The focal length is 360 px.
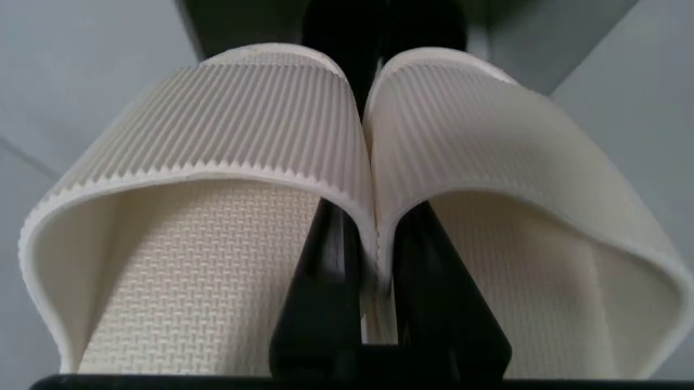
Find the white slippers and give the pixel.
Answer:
(218,216)

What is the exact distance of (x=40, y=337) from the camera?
59.2cm
